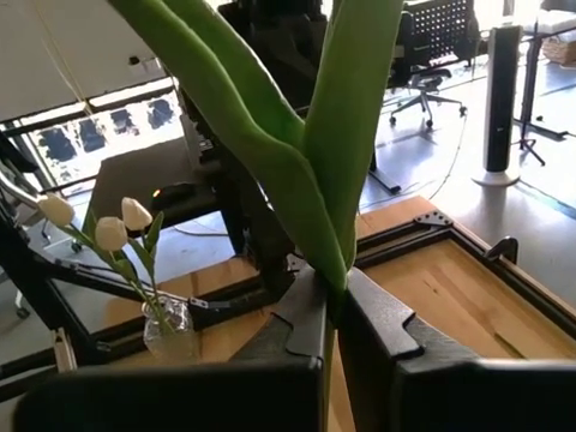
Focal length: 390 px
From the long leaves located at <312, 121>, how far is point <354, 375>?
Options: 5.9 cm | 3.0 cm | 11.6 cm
5.9 cm
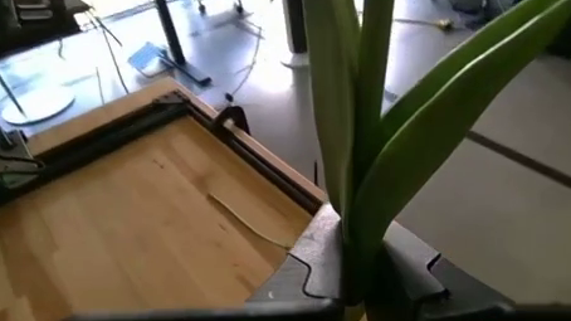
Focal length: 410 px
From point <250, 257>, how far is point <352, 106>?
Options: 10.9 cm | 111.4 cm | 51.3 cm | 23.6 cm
51.3 cm
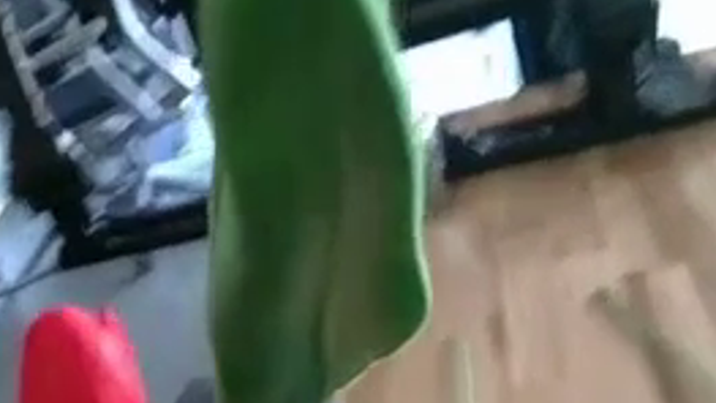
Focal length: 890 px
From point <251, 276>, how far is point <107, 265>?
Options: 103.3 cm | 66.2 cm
103.3 cm
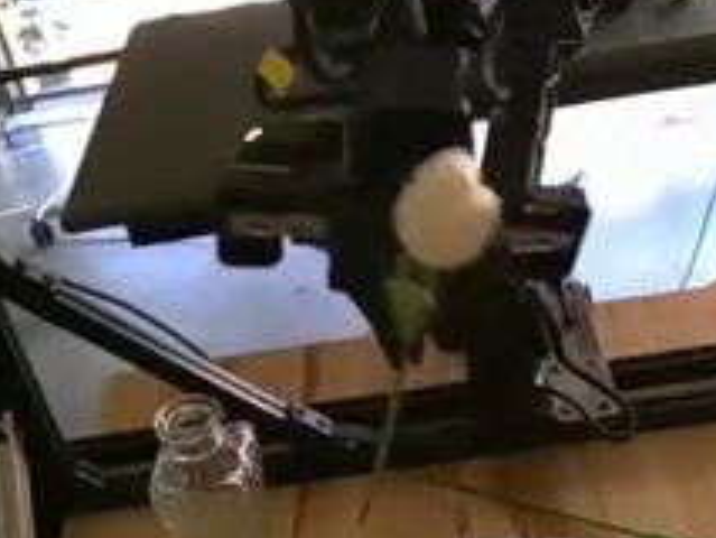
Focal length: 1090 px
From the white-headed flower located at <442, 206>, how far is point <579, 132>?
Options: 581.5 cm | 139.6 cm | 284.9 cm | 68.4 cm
284.9 cm
